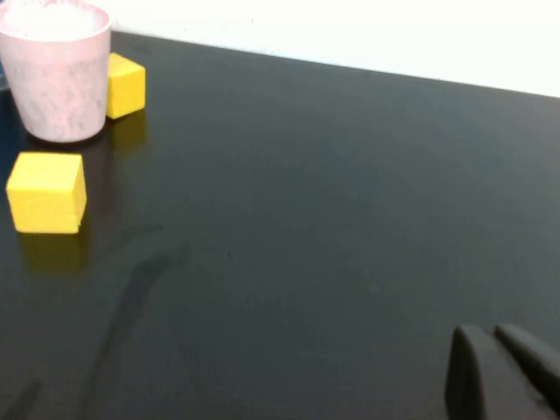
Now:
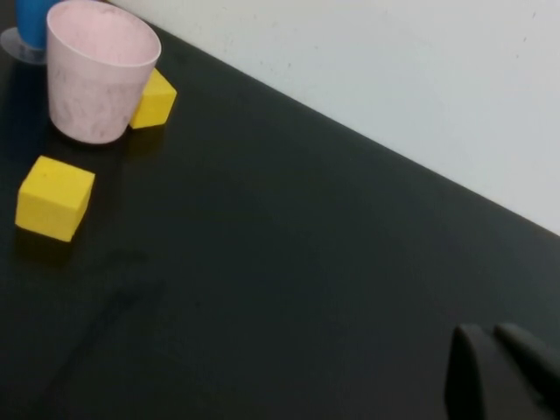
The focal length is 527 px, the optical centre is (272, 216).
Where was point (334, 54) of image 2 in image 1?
out of view
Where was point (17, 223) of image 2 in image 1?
[17, 229]
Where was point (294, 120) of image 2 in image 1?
[275, 72]
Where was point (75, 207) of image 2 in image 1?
[69, 189]
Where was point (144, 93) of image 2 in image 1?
[110, 74]
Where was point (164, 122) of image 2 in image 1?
[142, 105]
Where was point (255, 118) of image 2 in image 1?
[235, 80]
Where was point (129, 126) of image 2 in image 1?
[107, 116]
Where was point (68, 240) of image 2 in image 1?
[75, 231]
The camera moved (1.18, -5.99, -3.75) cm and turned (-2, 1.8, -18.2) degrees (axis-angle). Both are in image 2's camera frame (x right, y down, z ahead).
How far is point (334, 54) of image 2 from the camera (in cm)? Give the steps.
Match in image 1: out of view, so can't triangulate
Estimated depth ~ 60.5 cm
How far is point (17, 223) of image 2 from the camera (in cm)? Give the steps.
Match in image 1: (17, 229)
Lens distortion: small
Corrected for the turn = (17, 229) rotated by (2, -1.8, 18.2) degrees = (8, 127)
Parallax in y = 127 - 223 = -96 px
Pixels from centre = 127 - 216 = -89 px
Depth = (focal length * move down - pixels from centre * move ahead) / parallax = (527 * (-5.99) - (-89) * (-3.75)) / (-96) = (-3156.73 - 333.75) / (-96) = -3490.48 / (-96) = 36.4 cm
